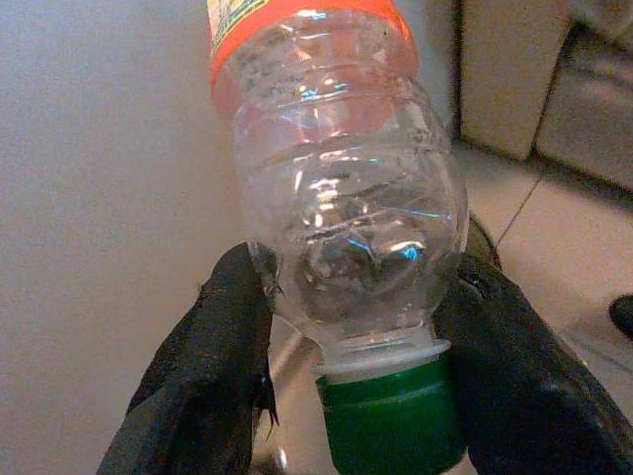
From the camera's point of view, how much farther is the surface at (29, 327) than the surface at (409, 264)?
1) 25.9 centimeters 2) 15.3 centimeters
1

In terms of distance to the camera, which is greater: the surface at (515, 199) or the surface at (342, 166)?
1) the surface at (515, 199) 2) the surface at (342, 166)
1

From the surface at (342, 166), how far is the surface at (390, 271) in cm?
2.2 centimeters

